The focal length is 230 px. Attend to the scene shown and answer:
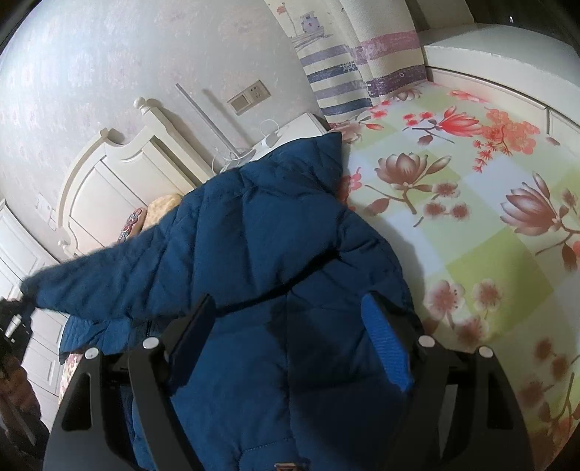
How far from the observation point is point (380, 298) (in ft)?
0.330

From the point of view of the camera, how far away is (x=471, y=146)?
0.154 metres

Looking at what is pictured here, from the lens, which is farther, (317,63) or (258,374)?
(317,63)

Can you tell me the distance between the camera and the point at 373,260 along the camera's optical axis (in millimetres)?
128

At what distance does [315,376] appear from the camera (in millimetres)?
105

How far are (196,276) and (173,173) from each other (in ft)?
3.505

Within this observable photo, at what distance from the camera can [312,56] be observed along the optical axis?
21.08 inches

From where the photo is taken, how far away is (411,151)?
19.7cm

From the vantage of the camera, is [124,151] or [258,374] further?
[124,151]

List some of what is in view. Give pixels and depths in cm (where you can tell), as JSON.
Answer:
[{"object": "bedsheet", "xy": [494, 216]}, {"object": "wall socket", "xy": [249, 98], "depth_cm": 87.5}, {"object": "striped curtain", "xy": [345, 68], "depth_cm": 52.6}, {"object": "headboard", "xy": [115, 172], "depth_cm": 95.9}, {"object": "jacket", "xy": [253, 235], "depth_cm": 17.1}]

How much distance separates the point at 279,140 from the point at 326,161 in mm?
699

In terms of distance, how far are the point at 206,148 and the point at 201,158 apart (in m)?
0.058

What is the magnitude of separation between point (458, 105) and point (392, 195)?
0.178 m

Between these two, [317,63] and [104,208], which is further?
[104,208]

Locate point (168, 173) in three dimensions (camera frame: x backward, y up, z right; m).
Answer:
(-1.027, 0.315, -0.617)

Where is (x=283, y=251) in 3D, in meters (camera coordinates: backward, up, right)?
(-0.153, -0.010, -0.004)

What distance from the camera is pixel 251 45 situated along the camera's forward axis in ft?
2.326

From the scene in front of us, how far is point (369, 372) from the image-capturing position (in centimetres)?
9.8
